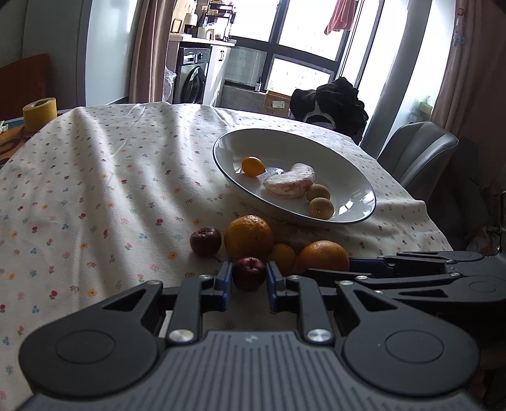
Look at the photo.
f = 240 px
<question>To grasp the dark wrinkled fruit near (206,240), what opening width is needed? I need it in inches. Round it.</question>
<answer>1 in</answer>
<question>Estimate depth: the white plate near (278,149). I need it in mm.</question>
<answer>342 mm</answer>
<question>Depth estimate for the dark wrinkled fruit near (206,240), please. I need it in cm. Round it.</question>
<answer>18 cm</answer>
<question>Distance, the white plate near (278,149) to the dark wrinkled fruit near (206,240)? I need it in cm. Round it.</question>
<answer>21 cm</answer>
